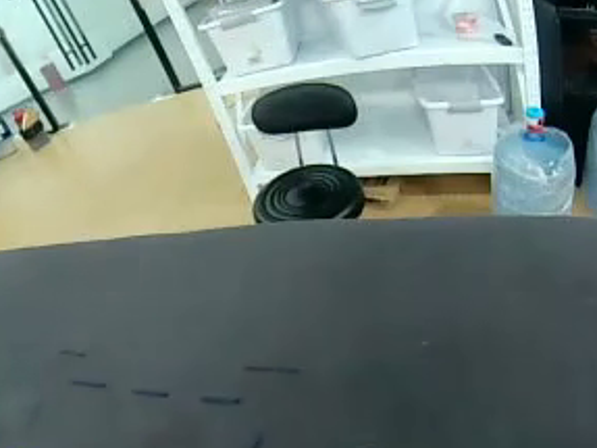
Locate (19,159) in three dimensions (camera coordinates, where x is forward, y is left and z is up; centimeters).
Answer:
(395.8, 286.1, 81.4)

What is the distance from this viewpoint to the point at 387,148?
1.686 m

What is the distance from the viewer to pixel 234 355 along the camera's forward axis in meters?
0.349

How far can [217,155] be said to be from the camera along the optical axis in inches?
97.19

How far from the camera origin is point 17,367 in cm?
39.9

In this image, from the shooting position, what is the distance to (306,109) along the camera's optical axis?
1207 mm

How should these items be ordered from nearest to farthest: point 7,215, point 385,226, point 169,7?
point 385,226 < point 169,7 < point 7,215

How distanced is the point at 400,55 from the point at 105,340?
4.128ft

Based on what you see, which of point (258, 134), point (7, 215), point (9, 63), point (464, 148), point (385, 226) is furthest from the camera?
point (9, 63)

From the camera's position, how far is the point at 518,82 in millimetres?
1431

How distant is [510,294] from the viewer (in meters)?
0.329

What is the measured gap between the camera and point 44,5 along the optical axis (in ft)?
10.707

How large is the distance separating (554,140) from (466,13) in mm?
602

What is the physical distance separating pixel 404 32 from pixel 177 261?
3.813ft

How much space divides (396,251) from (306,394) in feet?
0.531

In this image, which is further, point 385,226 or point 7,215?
point 7,215

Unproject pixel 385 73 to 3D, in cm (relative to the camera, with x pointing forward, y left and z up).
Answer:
(177.7, -38.5, 64.1)

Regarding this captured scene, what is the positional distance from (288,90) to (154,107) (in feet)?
8.906

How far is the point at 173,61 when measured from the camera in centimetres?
354.7

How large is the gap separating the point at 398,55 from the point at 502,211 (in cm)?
57.3

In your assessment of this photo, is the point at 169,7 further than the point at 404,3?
Yes

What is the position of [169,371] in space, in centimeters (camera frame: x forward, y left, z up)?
(35.0, 10.9, -12.6)

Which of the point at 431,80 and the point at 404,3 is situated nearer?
the point at 404,3
